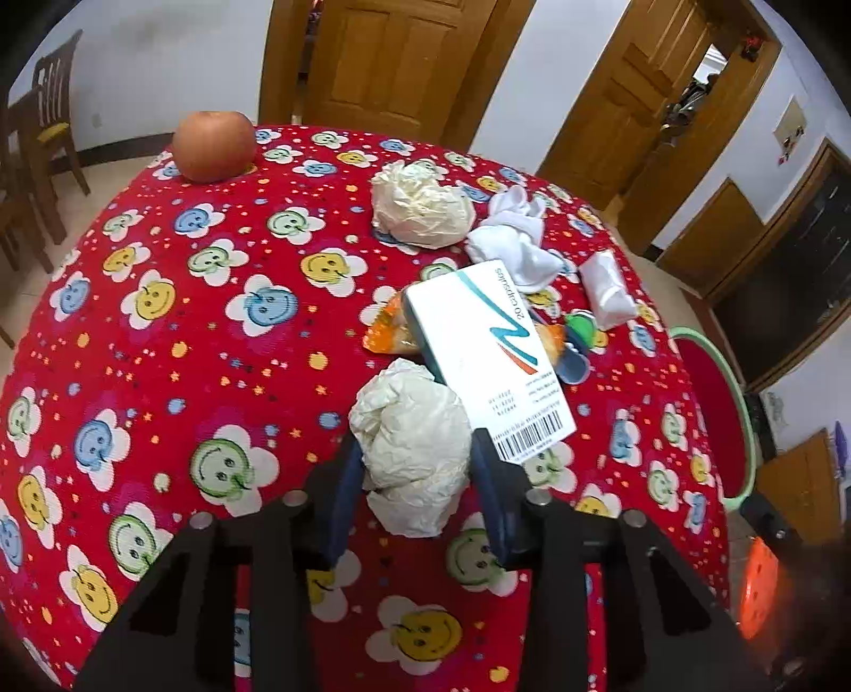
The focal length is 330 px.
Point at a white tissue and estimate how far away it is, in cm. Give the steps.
Position in the image: (409, 423)
Opposite edges: (363, 459), (471, 435)
Apparent size = sqrt((471 - 363)^2 + (459 - 435)^2) = 111 px
Actual size: about 3.8 cm
Distance = focal length * actual size / apparent size = 330 * 3.8 / 111 = 11.3 cm
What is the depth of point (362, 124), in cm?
138.1
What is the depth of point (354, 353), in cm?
15.8
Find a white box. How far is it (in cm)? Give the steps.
Position in the image: (471, 323)
Opposite edges: (449, 273), (530, 457)
Apparent size = sqrt((530 - 449)^2 + (457 - 273)^2) = 201 px
Actual size: about 8.5 cm
Distance = focal length * actual size / apparent size = 330 * 8.5 / 201 = 14.0 cm
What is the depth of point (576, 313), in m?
0.208
